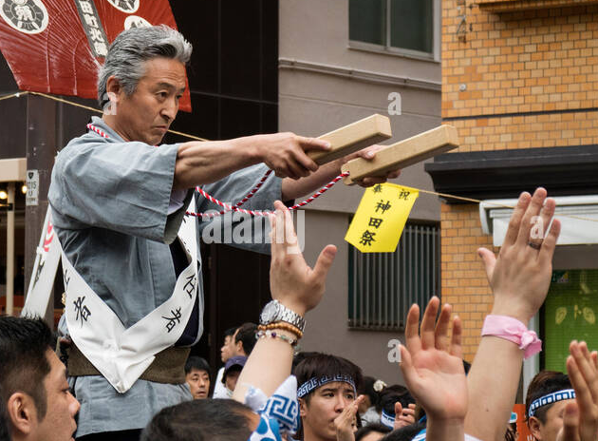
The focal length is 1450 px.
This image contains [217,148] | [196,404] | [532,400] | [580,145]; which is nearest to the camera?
[196,404]

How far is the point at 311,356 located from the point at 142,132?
7.72 feet

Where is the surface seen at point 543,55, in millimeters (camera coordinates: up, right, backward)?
(1516, 2251, -13516)

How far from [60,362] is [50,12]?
7238 millimetres

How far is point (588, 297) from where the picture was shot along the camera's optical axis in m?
13.6

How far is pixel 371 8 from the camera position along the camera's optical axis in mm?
19388

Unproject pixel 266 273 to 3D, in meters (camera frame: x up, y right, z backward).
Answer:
(-0.65, -0.40, -17.81)

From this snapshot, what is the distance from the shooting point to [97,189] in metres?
4.10

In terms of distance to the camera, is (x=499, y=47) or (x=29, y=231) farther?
(x=499, y=47)

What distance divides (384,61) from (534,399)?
12.7 metres

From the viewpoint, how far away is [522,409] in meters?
9.84

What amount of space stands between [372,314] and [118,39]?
1444cm

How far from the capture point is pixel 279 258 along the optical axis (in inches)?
146

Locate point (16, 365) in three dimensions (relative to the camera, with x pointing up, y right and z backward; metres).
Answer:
(-0.40, -0.78, -3.99)

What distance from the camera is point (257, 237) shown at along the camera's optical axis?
4.71 metres

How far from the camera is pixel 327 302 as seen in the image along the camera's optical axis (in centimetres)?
1806

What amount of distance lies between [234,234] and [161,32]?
3.08 ft

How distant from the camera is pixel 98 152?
13.6 ft

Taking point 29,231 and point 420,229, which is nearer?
point 29,231

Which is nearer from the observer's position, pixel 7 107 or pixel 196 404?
pixel 196 404

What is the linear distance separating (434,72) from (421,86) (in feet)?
1.10

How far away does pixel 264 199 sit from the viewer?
14.9 ft

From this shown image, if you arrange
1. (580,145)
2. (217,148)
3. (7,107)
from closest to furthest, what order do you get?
(217,148) → (580,145) → (7,107)
